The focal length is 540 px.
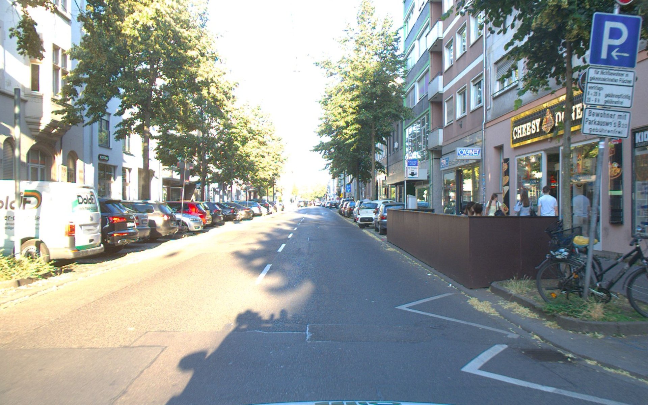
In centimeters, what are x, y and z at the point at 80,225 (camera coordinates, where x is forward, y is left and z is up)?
(1234, 564, -56)

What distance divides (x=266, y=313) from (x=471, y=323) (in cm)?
266

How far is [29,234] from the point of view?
11.9 meters

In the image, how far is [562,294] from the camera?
710cm

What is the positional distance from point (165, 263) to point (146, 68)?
37.1 feet

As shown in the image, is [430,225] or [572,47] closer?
[572,47]

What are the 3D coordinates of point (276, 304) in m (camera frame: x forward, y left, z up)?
(7.88, 0.77, -1.46)

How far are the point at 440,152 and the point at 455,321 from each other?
86.7ft

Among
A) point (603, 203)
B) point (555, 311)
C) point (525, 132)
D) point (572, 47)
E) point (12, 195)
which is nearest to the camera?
point (555, 311)

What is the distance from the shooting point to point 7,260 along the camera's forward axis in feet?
33.5

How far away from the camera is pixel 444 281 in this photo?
10624mm

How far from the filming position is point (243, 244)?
1868 cm

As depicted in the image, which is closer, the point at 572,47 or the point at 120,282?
the point at 572,47

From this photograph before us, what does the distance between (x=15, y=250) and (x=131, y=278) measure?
10.4 feet

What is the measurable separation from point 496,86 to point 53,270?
17.2 m

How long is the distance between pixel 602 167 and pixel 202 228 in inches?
675

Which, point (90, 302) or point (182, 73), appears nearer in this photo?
point (90, 302)

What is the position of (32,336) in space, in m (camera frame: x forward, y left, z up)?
(6.34, 3.44, -1.52)

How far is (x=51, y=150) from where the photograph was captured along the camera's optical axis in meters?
25.1

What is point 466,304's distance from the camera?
8.29m

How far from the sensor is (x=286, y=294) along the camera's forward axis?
8716mm

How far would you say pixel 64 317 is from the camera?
7.24 metres

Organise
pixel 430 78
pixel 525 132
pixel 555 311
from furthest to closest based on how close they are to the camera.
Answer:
pixel 430 78
pixel 525 132
pixel 555 311
